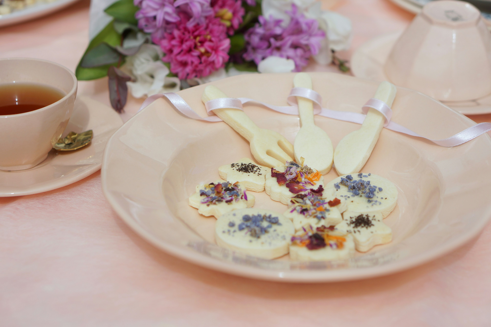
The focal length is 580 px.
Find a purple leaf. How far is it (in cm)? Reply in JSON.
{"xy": [118, 88], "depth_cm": 46.7}
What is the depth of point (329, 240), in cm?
33.1
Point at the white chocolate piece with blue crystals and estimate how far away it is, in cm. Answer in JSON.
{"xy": [254, 233], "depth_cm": 33.5}
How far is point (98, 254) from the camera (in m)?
0.344
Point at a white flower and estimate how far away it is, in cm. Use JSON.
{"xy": [149, 72], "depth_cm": 48.1}
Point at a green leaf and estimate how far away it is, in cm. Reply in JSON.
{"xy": [97, 40], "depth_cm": 49.2}
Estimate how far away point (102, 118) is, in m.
0.437
